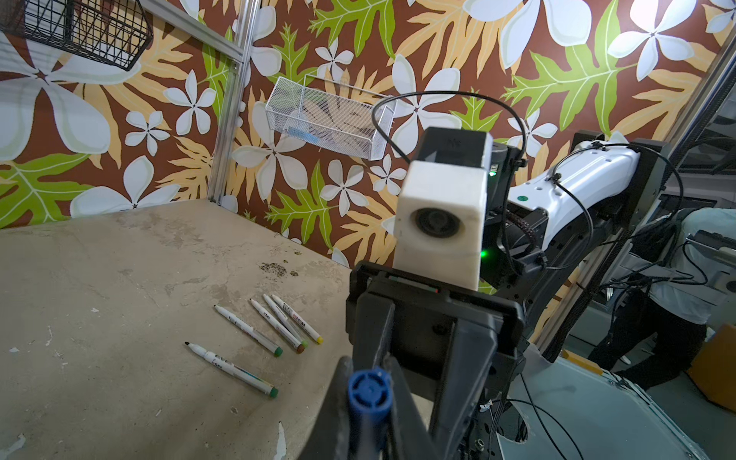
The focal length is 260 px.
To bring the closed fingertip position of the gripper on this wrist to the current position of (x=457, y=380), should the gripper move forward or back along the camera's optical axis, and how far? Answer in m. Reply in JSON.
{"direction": "forward", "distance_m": 0.021}

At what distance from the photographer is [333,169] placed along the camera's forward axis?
721 millimetres

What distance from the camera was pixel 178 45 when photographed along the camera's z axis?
559 millimetres

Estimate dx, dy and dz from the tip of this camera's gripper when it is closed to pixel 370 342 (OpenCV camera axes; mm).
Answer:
(3, 3, 35)

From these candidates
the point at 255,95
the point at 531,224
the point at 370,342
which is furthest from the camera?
the point at 255,95

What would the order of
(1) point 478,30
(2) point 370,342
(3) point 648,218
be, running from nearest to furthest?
(2) point 370,342 < (3) point 648,218 < (1) point 478,30

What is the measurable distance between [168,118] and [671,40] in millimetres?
1060

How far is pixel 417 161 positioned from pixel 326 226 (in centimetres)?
66.0

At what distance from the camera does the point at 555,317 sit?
24.75 inches

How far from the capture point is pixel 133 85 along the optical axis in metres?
0.511

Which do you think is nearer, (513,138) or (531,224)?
(531,224)

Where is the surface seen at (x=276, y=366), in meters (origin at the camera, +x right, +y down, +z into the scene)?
(-0.124, 0.180, 0.357)

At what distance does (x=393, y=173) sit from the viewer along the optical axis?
685mm

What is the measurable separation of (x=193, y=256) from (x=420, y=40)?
65.8cm

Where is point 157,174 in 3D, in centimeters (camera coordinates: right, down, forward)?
(-50.6, -12.0, 62.6)

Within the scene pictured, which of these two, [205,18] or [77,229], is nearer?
[77,229]

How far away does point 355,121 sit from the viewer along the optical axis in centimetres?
67.6

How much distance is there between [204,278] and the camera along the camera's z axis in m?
0.457

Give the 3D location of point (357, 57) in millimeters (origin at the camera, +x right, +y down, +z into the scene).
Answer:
(-21, -396, 643)

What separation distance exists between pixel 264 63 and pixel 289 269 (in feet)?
1.754

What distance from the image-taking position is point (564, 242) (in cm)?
31.2

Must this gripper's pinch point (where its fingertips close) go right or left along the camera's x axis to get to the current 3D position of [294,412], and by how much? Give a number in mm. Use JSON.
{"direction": "left", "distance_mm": 86}

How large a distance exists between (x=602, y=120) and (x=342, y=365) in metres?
0.736

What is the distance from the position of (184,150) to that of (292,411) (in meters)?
0.658

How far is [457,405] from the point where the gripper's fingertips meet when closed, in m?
0.046

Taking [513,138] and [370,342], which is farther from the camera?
[513,138]

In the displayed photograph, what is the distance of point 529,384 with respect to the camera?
1.836 ft
